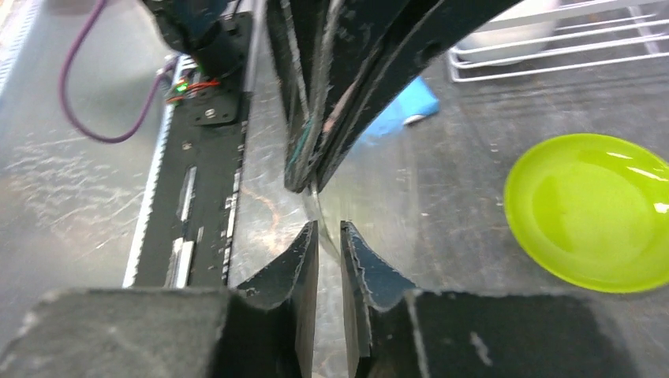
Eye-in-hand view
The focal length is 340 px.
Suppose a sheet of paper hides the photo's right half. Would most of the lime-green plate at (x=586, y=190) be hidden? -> yes
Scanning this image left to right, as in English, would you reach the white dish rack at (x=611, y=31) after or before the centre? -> after
